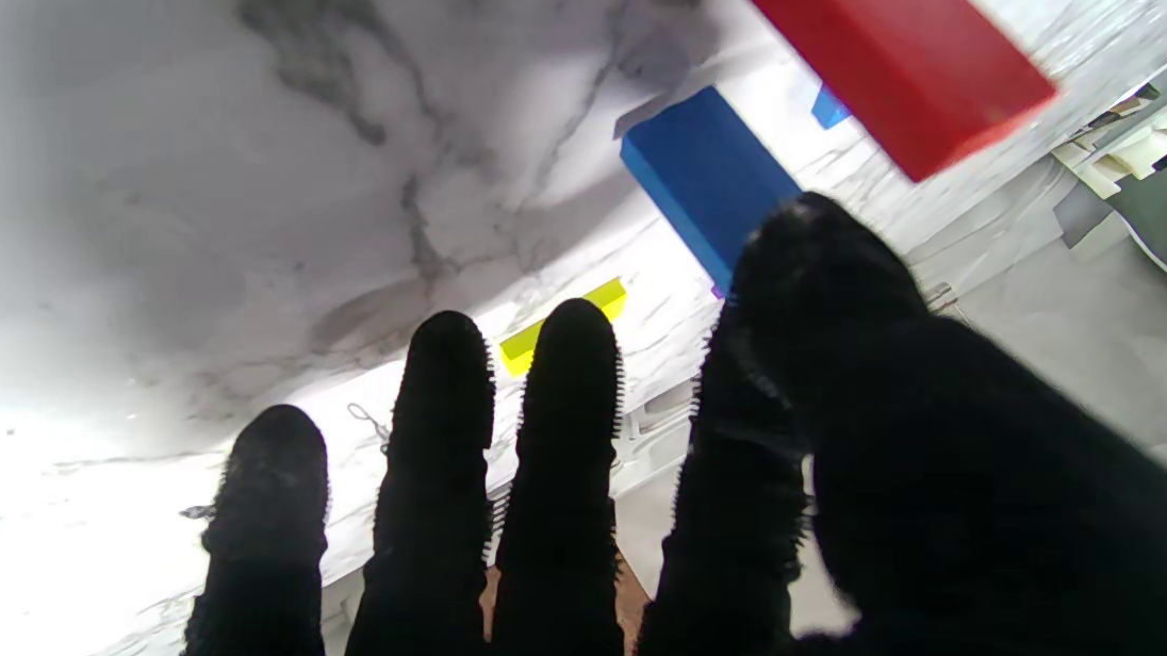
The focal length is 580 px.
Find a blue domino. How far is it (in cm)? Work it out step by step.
Pixel: (713, 179)
Endpoints: (667, 219), (763, 147)
Size in pixels = sqrt((763 - 667)^2 + (219 - 147)^2) = 120 px
Actual size ≈ 2.2 cm
Depth = focal length * actual size / size in pixels = 580 * 2.2 / 120 = 10.6 cm
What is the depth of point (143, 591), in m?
0.206
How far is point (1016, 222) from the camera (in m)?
0.858
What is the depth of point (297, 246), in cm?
8.7
